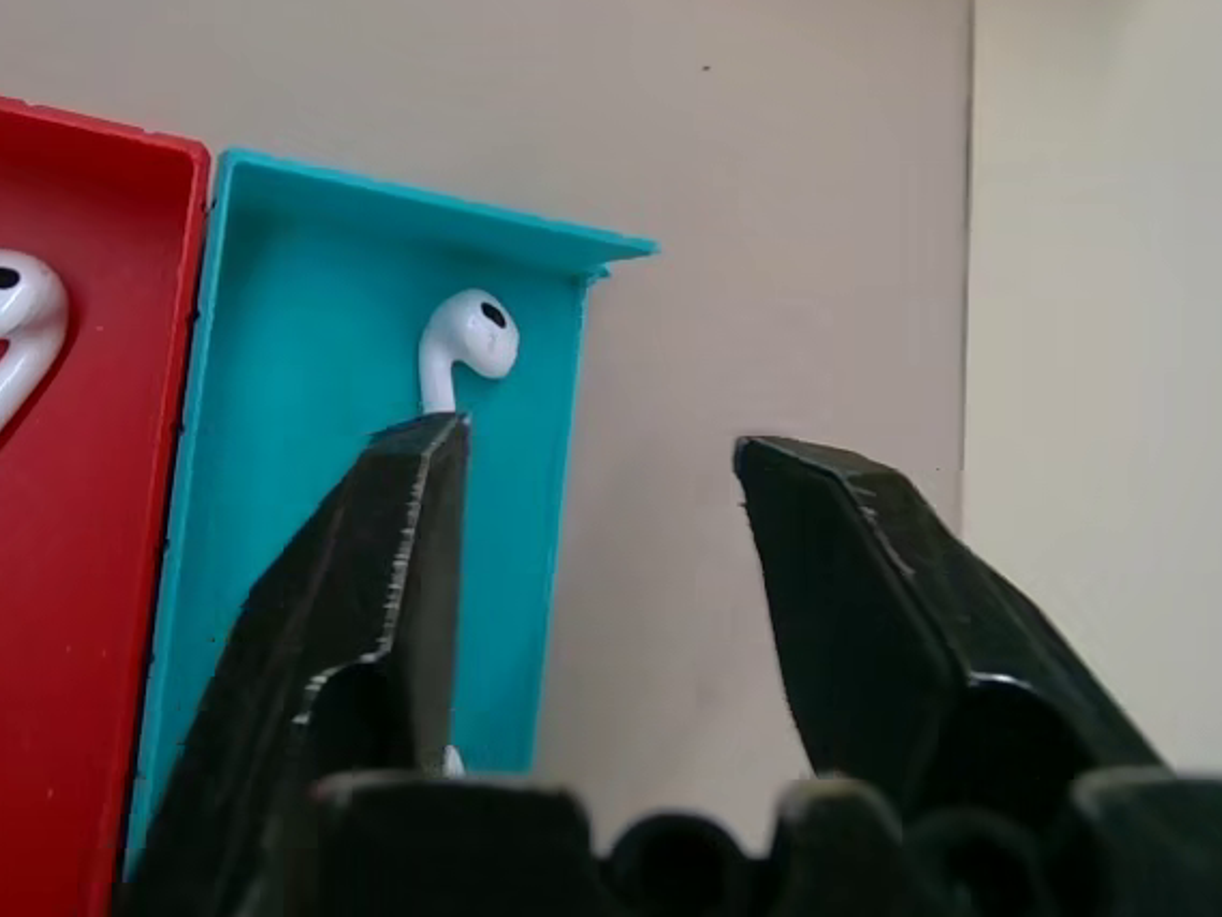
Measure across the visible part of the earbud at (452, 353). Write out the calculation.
True span ≈ 2.0 cm
Opposite edges: (420, 375), (509, 315)
Span in the image = sqrt((509 - 420)^2 + (375 - 315)^2) = 107 px
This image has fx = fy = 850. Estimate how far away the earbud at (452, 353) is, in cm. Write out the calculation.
Depth = focal length * true span / span in the image = 850 * 2.0 / 107 = 15.9 cm
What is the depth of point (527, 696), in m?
0.16
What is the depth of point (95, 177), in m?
0.13
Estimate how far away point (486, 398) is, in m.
0.16
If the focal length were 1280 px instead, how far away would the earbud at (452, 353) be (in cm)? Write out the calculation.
Depth = focal length * true span / span in the image = 1280 * 2.0 / 107 = 23.9 cm
